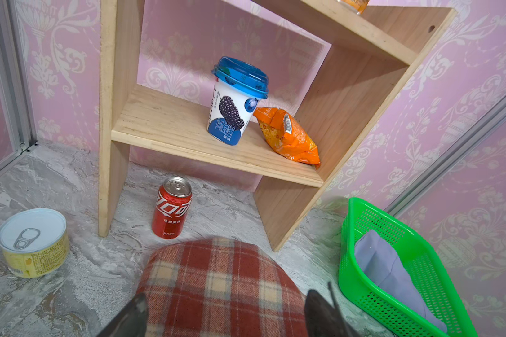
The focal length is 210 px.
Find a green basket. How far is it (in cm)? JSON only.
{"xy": [365, 218], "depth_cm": 71.3}
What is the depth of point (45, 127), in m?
0.538
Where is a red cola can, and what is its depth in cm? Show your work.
Position in the image: (175, 192)
Edge pixels: (165, 238), (178, 176)
Apparent size = √((178 − 165)² + (238 − 176)²) = 63 px
Actual size ≈ 12.2 cm
Distance from the camera = focal length × actual size ÷ apparent size = 210 × 12.2 ÷ 63 = 40.7 cm
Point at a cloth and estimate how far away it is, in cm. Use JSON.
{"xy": [226, 302], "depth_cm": 33.1}
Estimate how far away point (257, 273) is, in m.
0.380
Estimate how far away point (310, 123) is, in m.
0.471
